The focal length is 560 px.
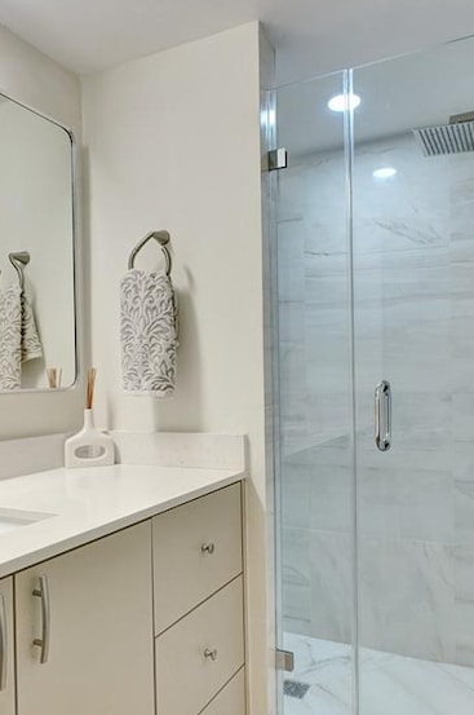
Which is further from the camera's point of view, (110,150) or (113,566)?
(110,150)

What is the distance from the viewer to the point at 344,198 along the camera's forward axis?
181 cm

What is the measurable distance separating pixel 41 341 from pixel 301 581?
3.68ft

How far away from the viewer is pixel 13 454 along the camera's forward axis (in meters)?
1.60

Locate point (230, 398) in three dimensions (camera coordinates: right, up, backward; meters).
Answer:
(-0.02, -0.13, -1.69)

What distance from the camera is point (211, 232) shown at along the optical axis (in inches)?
68.0

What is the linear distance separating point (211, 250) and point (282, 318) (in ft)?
1.00

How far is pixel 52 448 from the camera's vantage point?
175 centimetres

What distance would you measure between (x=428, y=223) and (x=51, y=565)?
1.59 m

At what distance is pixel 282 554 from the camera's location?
66.8 inches

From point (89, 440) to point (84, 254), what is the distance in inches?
25.6

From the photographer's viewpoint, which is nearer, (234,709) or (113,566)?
(113,566)

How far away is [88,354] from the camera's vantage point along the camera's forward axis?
1922mm

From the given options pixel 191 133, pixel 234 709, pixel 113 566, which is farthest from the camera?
pixel 191 133

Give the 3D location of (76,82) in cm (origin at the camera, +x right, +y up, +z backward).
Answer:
(-55, 94, -196)

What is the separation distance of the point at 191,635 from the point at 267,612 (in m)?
0.38

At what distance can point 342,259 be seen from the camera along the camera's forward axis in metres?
1.81

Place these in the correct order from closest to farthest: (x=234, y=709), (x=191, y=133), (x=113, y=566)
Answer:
(x=113, y=566), (x=234, y=709), (x=191, y=133)

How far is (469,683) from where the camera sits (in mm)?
1827

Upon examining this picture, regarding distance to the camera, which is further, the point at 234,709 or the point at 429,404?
the point at 429,404

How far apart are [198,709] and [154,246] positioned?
1.33 metres

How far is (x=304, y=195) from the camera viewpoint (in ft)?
5.92

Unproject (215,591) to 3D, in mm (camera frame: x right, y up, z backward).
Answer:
(-59, -619, -1436)
